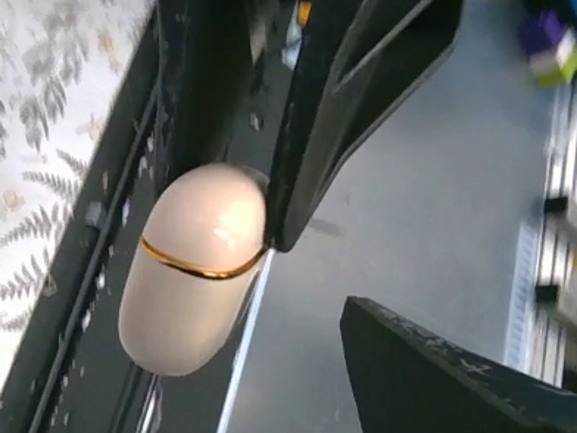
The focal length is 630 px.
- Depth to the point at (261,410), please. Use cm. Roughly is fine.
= 46
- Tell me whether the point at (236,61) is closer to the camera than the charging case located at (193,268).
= no
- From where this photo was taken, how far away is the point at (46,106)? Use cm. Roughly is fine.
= 37
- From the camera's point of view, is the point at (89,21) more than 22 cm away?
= yes
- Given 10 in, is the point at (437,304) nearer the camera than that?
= no
